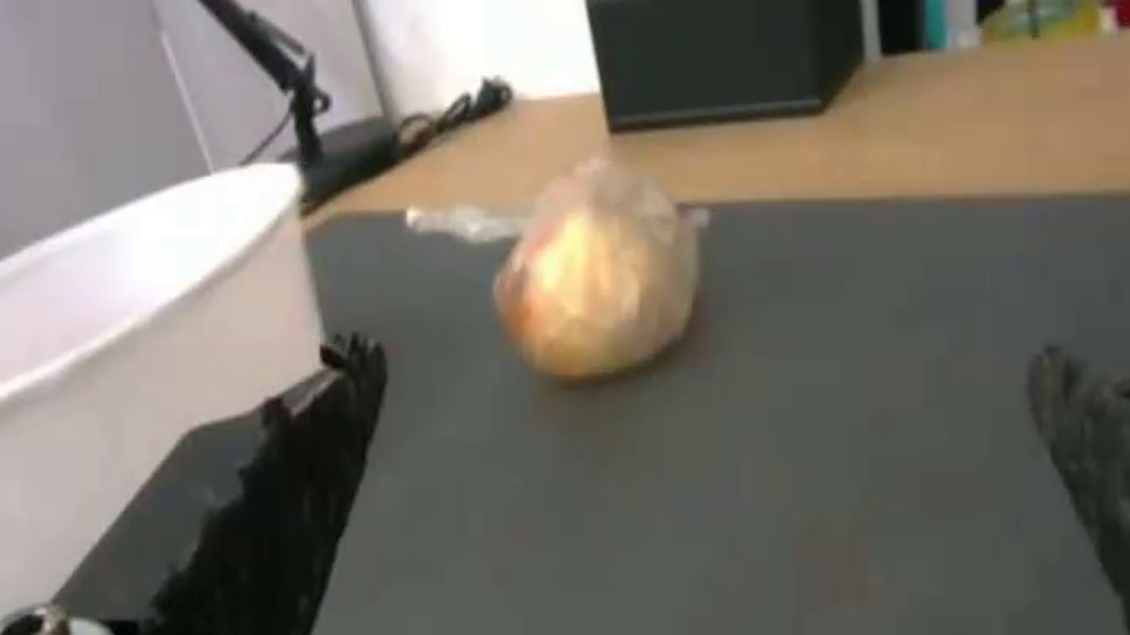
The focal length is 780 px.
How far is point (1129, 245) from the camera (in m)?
0.36
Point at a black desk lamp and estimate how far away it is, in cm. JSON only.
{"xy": [335, 158], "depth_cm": 80.1}
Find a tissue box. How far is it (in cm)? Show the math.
Location: (743, 34)
Edge pixels: (594, 52), (860, 6)
Apparent span = sqrt((860 - 594)^2 + (52 - 6)^2) = 270 px
Actual span: about 22.3 cm
Depth = focal length * actual span / apparent span = 780 * 22.3 / 270 = 64.4 cm
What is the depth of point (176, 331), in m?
0.32
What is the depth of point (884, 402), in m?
0.33
